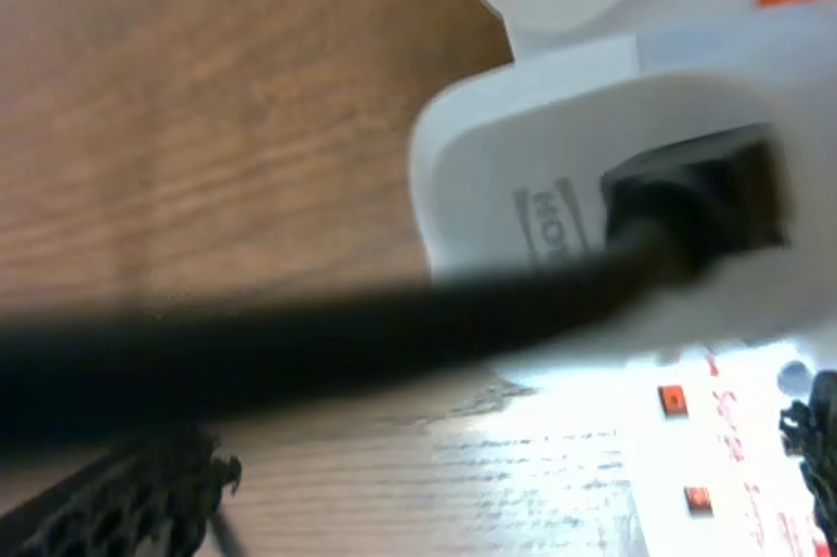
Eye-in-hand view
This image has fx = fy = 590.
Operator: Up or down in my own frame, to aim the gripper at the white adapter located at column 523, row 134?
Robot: up
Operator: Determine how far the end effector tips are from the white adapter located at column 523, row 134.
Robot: 5 centimeters
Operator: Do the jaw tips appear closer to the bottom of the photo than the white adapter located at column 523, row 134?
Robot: yes
